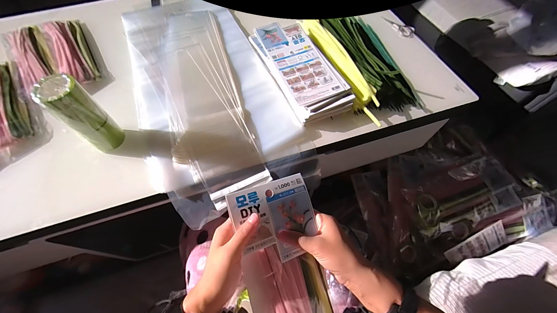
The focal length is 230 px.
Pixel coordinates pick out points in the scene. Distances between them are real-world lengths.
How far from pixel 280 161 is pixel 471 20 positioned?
1136 mm

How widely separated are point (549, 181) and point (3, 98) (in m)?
1.91

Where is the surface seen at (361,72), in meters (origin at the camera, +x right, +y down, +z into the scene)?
(0.185, -0.189, 0.524)

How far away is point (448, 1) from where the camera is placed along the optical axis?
113.4 cm

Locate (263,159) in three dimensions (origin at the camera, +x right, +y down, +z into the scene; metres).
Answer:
(-0.030, 0.006, 0.471)

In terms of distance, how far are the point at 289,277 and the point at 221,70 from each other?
0.49m

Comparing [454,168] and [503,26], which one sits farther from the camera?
[503,26]

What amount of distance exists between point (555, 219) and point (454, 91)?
2.078 feet

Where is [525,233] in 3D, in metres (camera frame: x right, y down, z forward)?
(0.769, 0.239, 0.730)

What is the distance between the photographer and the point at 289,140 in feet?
1.60

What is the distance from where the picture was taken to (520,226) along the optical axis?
73.6 centimetres

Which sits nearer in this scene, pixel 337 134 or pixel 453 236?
pixel 337 134

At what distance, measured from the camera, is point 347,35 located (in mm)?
631

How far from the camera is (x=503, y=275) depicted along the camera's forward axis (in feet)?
1.77

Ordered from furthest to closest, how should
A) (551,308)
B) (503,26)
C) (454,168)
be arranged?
(503,26)
(454,168)
(551,308)

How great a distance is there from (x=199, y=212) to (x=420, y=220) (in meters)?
0.59

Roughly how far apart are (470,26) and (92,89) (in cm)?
139.7

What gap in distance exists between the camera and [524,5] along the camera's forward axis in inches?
38.72

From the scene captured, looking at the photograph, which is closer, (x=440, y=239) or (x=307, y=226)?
(x=307, y=226)

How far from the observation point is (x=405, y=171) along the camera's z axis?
81.1 centimetres

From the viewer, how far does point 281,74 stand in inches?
20.78

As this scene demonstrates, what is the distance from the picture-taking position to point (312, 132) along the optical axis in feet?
1.65

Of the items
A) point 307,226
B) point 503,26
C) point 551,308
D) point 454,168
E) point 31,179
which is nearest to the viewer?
point 307,226
